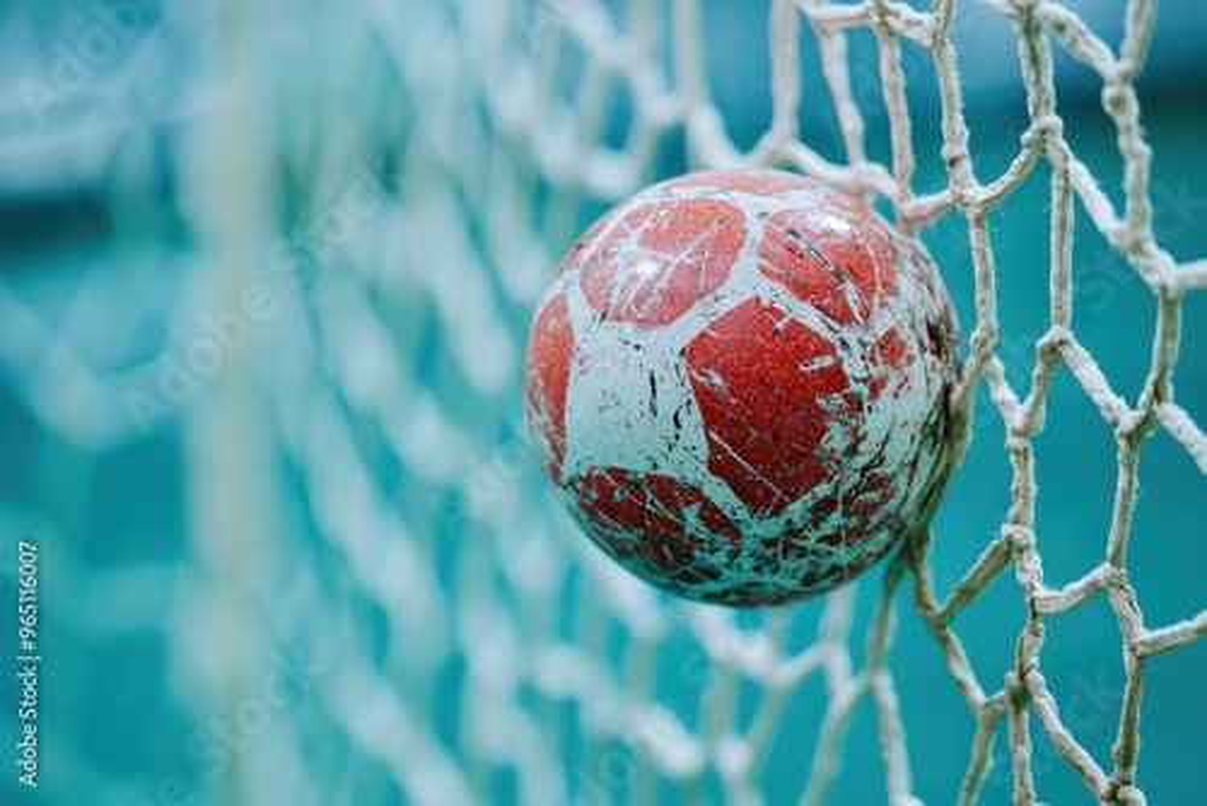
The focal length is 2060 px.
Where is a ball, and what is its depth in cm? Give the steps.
Position in the image: (744, 387)
Edge pixels: (628, 203), (860, 570)
Size in pixels = √((860 − 628)² + (570 − 203)²) = 434 px
Actual size ≈ 18.3 cm
Depth = focal length × actual size ÷ size in pixels = 2060 × 18.3 ÷ 434 = 86.9 cm
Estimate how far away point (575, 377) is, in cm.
88.2
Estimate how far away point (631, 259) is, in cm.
88.1
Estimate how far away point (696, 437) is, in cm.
85.6
